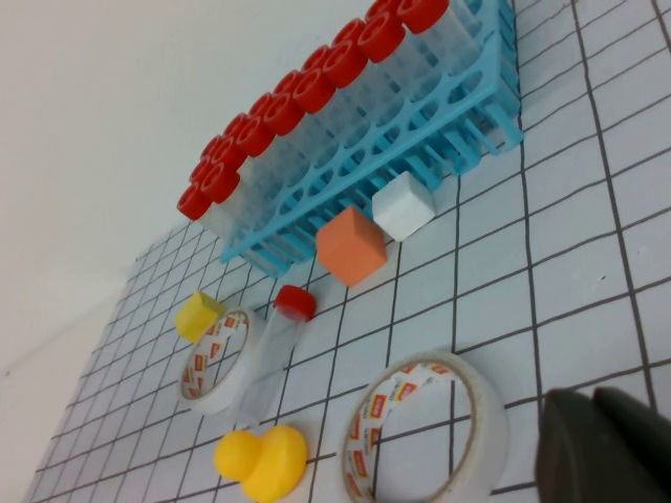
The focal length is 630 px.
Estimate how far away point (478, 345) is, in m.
0.33
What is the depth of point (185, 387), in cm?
51.0
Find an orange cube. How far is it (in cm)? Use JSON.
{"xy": [350, 241], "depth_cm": 41.9}
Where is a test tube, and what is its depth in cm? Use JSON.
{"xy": [385, 44], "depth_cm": 40.4}
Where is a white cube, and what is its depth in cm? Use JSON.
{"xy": [404, 209], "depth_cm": 41.7}
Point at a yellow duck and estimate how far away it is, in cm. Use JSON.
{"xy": [266, 463], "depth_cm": 36.6}
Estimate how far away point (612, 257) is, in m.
0.30
